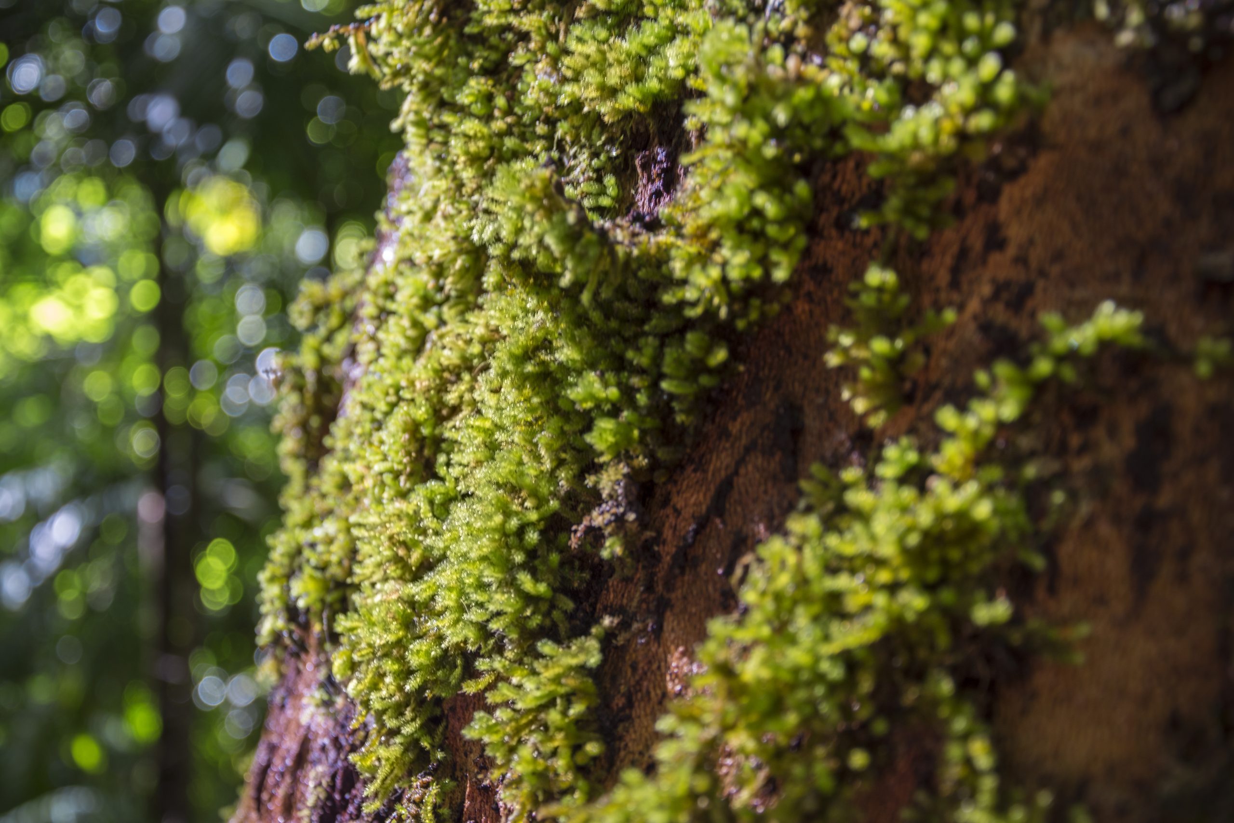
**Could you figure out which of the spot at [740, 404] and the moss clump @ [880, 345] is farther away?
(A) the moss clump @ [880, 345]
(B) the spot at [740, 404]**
B

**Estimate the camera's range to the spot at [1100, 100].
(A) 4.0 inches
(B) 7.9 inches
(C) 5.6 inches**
B

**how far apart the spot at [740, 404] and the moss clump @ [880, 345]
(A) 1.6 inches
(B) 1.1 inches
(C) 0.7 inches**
A

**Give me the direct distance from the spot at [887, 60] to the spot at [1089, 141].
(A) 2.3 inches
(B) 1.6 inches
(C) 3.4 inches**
B

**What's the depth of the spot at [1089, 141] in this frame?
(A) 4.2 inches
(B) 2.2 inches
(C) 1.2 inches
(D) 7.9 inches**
D

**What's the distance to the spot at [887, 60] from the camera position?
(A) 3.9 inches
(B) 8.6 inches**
B

